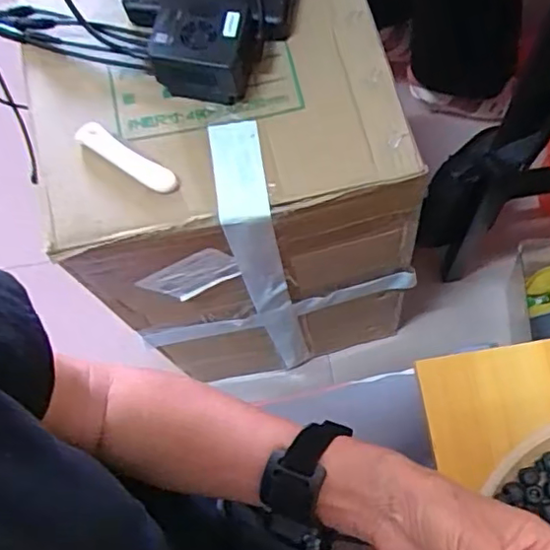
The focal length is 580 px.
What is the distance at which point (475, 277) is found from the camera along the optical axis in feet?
3.225

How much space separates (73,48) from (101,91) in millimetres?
49

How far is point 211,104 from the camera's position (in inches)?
22.08

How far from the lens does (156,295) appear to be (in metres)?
0.636

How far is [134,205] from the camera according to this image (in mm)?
531

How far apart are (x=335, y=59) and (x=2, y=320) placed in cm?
40.5

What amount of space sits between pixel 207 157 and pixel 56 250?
0.149m

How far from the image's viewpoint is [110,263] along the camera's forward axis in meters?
0.553

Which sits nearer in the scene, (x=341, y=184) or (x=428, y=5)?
(x=341, y=184)

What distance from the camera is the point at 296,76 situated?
56.2cm

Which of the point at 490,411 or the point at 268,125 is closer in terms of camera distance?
the point at 490,411

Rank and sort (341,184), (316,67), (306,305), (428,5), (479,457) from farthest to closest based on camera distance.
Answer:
(428,5)
(306,305)
(316,67)
(341,184)
(479,457)

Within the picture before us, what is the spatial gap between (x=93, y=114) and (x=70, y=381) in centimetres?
29.1

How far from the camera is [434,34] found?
1.148m

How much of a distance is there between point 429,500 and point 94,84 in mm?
472

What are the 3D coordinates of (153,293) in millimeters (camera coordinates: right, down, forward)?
(-120, 23, 630)

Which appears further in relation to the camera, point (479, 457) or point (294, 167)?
point (294, 167)

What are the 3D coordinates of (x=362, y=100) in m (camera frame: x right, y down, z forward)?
(0.084, -0.158, 0.549)

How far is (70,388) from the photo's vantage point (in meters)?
0.341

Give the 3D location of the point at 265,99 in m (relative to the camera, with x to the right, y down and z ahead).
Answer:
(-0.003, -0.157, 0.559)

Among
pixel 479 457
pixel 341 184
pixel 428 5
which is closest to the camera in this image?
pixel 479 457

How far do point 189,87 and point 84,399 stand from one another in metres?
0.314

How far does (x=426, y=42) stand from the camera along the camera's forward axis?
116.2cm
